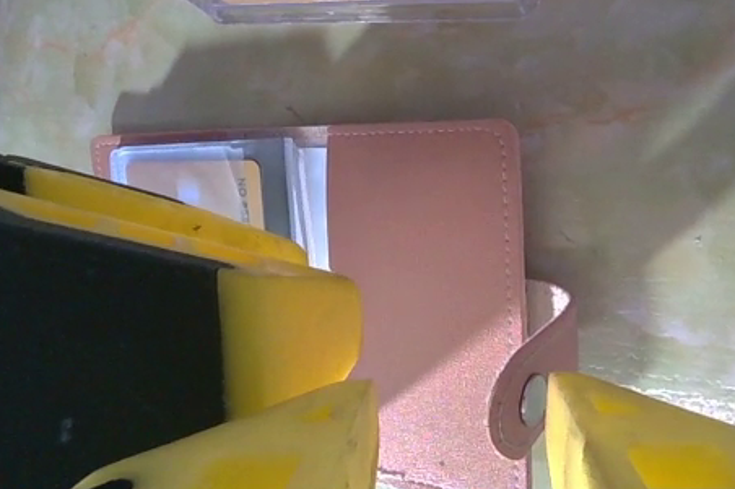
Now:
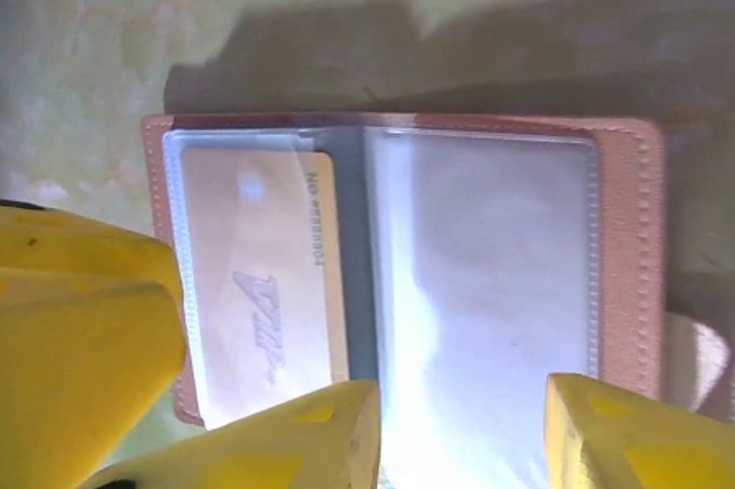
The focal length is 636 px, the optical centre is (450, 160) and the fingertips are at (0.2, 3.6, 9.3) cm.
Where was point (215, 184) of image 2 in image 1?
[157, 192]
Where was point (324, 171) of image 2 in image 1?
[252, 176]
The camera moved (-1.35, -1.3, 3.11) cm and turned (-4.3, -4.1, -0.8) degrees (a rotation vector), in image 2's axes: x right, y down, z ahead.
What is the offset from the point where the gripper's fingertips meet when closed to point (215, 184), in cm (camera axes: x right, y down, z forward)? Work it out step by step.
In image 1: (157, 192)
Lens distortion: small
Corrected for the turn = (157, 192) rotated by (4.3, 4.1, 0.8) degrees = (211, 140)
Parallax in y = 140 − 184 = -44 px
Pixels from centre = 140 − 160 = -20 px
Depth = (focal length × move down − pixels from centre × move ahead) ÷ parallax = (636 × (-1.3) − (-20) × 3.11) ÷ (-44) = (-826.8 − (-62.2)) ÷ (-44) = -764.6 ÷ (-44) = 17.4 cm
Right of the camera = (x − centre x) × depth ÷ focal length = (215 − 450) × 17.4 ÷ 636 = -6.4 cm
Down from the camera = (y − centre y) × depth ÷ focal length = (184 − 160) × 17.4 ÷ 636 = 0.7 cm
From the fingertips = (right, down, depth) − fingertips = (-6.4, 0.7, 17.4) − (0.2, 3.6, 9.3) = (-6.6, -2.9, 8.1) cm
If I closed now, would that point be between the fingertips? no
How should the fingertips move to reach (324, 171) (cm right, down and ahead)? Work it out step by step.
In image 1: (252, 176)
Lens distortion: small
Corrected for the turn = (252, 176) rotated by (4.3, 4.1, 0.8) degrees = (301, 126)
Parallax in y = 126 − 171 = -45 px
Pixels from centre = 126 − 160 = -34 px
Depth = (focal length × move down − pixels from centre × move ahead) ÷ parallax = (636 × (-1.3) − (-34) × 3.11) ÷ (-45) = (-826.8 − (-105.74)) ÷ (-45) = -721.06 ÷ (-45) = 16.0 cm
Right of the camera = (x − centre x) × depth ÷ focal length = (324 − 450) × 16.0 ÷ 636 = -3.2 cm
Down from the camera = (y − centre y) × depth ÷ focal length = (171 − 160) × 16.0 ÷ 636 = 0.3 cm
From the fingertips = (right, down, depth) − fingertips = (-3.2, 0.3, 16.0) − (0.2, 3.6, 9.3) = (-3.4, -3.3, 6.7) cm
If I closed now, would that point be between the fingertips? no
